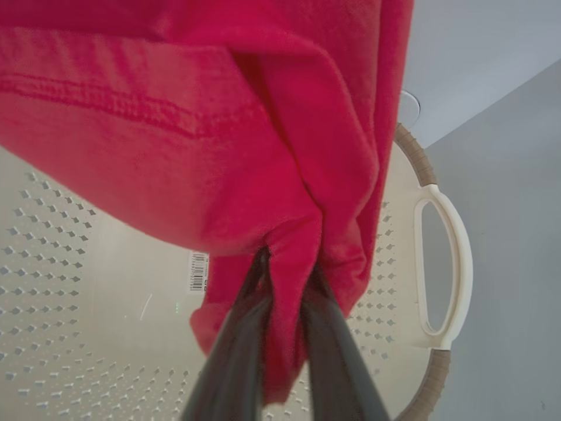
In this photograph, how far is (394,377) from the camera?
16.8 centimetres

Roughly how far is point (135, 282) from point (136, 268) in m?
0.013

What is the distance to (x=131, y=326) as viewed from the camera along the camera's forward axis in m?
0.262

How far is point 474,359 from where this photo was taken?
0.358 m

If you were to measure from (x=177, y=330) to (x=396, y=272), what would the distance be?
20.5 centimetres

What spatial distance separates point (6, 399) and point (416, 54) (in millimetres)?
346

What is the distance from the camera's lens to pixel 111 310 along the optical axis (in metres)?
0.262

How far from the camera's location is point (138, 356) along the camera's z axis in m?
0.254

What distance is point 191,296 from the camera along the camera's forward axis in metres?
0.279

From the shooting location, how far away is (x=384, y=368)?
178mm

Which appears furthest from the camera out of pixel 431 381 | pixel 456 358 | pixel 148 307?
pixel 456 358

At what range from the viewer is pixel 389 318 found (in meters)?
0.187

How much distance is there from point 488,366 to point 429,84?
14.76 inches

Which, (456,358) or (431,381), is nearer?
(431,381)

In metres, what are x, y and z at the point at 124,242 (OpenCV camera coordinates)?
(-0.148, 0.030, 0.276)

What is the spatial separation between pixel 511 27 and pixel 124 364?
0.378 metres

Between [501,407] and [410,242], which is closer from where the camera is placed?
[410,242]

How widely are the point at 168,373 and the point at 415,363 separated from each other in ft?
0.664

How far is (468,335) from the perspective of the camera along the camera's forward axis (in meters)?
0.363

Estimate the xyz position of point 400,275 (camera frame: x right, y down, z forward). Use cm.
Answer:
(8.0, 4.4, 18.8)

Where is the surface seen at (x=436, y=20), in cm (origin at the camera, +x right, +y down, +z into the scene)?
(9.4, -11.5, 16.1)

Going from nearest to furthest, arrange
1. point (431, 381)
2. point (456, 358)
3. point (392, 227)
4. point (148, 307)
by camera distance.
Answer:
1. point (431, 381)
2. point (392, 227)
3. point (148, 307)
4. point (456, 358)
